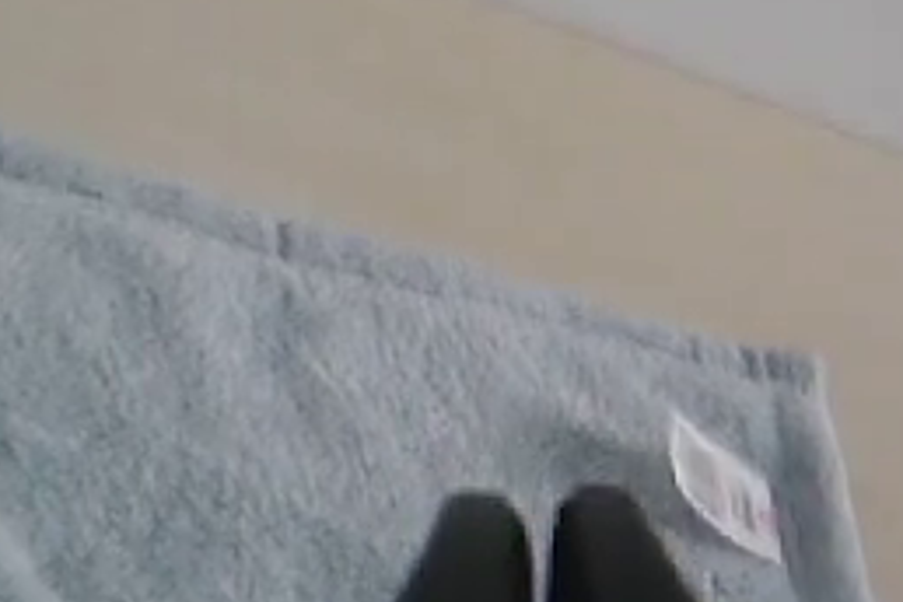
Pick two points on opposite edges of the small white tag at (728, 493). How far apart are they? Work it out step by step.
Physical span ≈ 4.7 cm
Edge pixels: (670, 435), (781, 547)
Span in pixels = √((781 − 670)² + (547 − 435)²) = 158 px
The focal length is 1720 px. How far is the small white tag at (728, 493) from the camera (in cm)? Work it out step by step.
Distance = focal length × physical span / span in pixels = 1720 × 4.7 / 158 = 51.2 cm
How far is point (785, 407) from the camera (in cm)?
55.6
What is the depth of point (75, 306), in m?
0.474
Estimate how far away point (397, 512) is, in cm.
45.3
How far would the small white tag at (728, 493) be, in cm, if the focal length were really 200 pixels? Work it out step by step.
Distance = focal length × physical span / span in pixels = 200 × 4.7 / 158 = 5.9 cm
